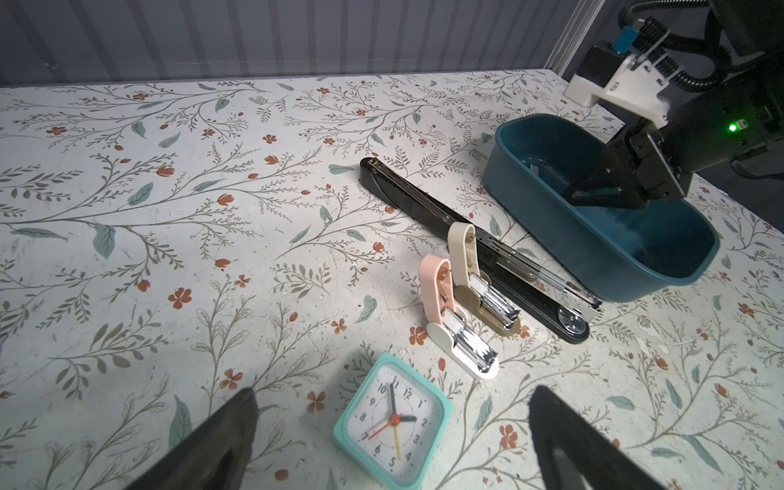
Say whether the long black stapler @ 424,212 is left of the gripper. Return JSON. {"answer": false}
For the teal clock @ 392,424, give the up-or-down offset from the gripper's boresight in the wrist image. Use cm. Return JSON. Positive means down. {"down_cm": 9.0}
Question for the scene: gripper goes 8 centimeters ahead in its facing direction — is the teal clock @ 392,424 still beyond it? Return JSON. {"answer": false}
Tell me whether the jaws would still fall short of the long black stapler @ 424,212 once pushed 50 centimeters along their axis. Return JSON. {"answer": false}
